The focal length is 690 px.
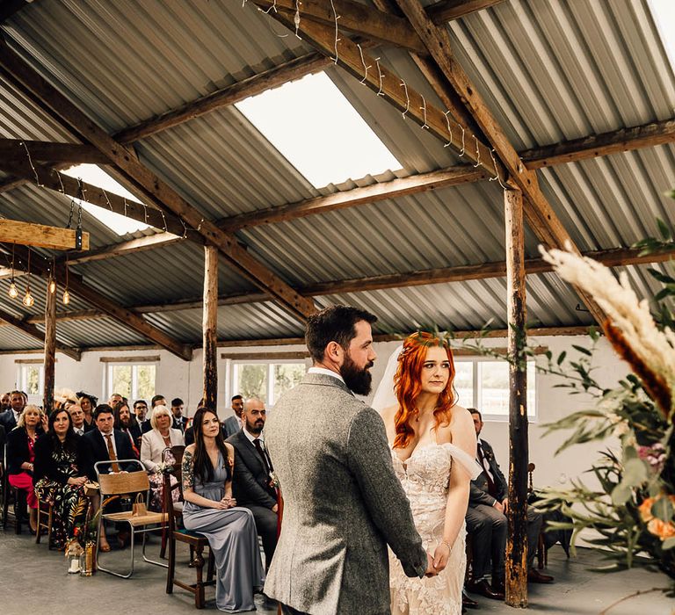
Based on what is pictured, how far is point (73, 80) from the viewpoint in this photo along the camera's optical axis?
24.0ft

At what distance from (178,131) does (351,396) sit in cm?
632

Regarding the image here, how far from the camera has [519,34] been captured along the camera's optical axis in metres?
5.00

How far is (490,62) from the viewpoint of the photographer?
5.30 metres

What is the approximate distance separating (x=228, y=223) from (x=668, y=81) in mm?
5488

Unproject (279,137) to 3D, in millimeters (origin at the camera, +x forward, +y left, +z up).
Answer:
(7176, 612, 1780)

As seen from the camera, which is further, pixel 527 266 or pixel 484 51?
pixel 527 266

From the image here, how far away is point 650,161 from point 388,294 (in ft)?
14.2

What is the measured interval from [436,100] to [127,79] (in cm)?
321

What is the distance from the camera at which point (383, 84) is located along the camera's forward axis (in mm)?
4809

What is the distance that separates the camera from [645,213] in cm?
638

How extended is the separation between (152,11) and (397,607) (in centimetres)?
526

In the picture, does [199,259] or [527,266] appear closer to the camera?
[527,266]

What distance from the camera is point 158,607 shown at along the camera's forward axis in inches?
201

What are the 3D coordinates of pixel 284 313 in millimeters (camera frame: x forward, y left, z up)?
(11156, 865, -93)

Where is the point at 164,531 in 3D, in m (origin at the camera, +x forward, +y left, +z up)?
(6.75, 1.70, -2.20)

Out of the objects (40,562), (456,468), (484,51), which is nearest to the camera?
(456,468)

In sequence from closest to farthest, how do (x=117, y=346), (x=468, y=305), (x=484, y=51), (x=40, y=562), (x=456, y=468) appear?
(x=456, y=468)
(x=484, y=51)
(x=40, y=562)
(x=468, y=305)
(x=117, y=346)

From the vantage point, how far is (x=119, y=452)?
24.4 feet

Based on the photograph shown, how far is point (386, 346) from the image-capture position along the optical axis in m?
10.6

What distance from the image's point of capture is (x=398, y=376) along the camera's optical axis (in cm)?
290

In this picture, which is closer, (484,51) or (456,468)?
(456,468)

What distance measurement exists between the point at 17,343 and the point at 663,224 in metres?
18.9
